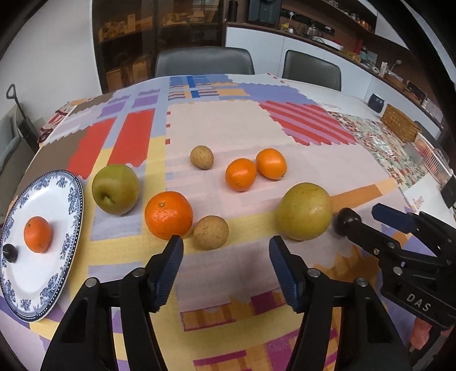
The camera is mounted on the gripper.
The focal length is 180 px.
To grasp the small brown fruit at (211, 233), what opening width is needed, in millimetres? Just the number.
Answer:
28
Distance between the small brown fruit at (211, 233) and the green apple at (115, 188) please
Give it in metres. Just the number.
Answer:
0.088
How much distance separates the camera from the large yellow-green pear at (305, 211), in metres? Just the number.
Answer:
0.123
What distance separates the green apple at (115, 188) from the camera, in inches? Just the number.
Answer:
5.0
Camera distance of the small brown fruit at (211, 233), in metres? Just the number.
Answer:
0.128
